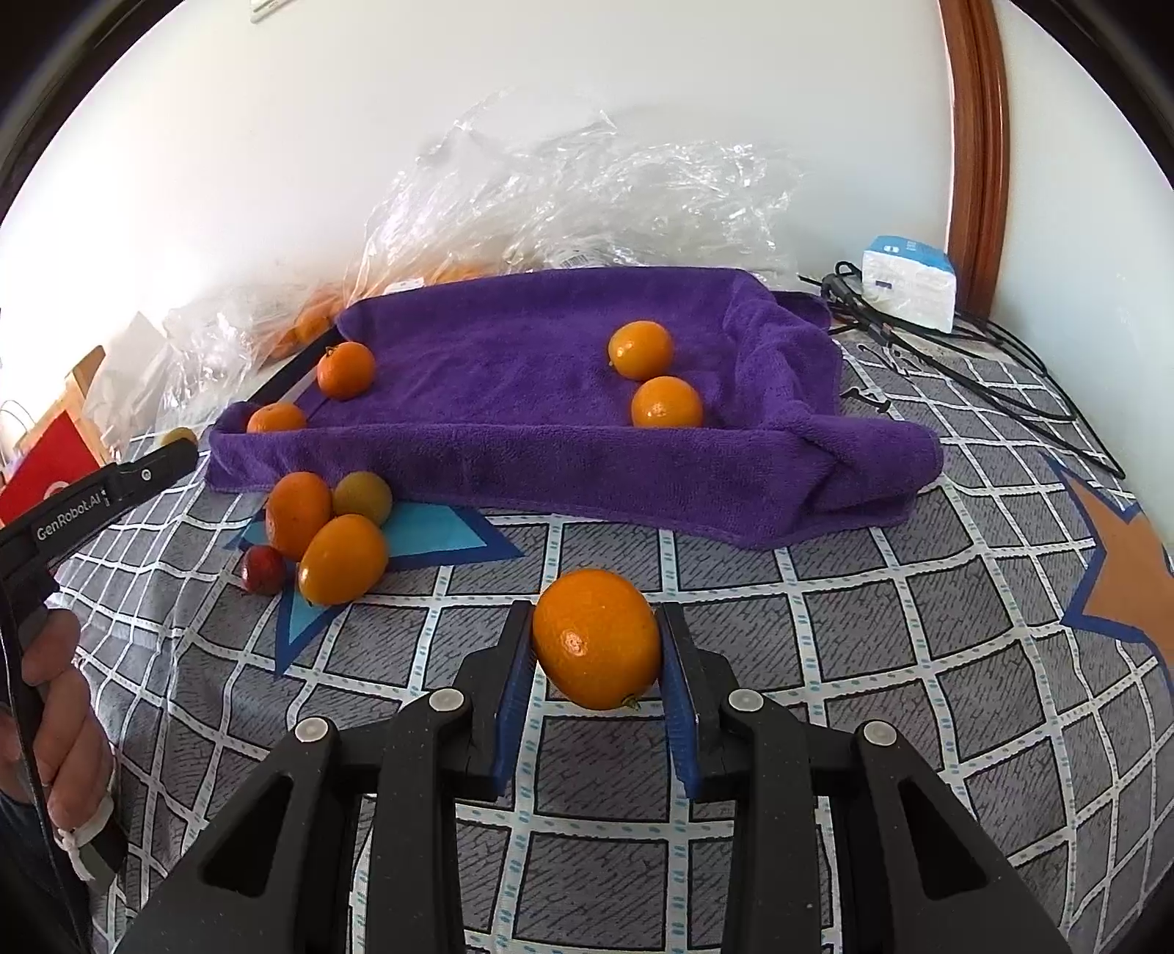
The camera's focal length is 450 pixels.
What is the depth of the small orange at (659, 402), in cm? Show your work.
Real span: about 3.0 cm
Endpoints: (631, 402), (701, 402)
Span in pixels = 701 - 631 = 70 px
Distance from the camera = focal length * real span / span in pixels = 450 * 3.0 / 70 = 19.3 cm
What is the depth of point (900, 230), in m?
0.37
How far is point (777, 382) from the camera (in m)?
0.18
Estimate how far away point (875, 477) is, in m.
0.14
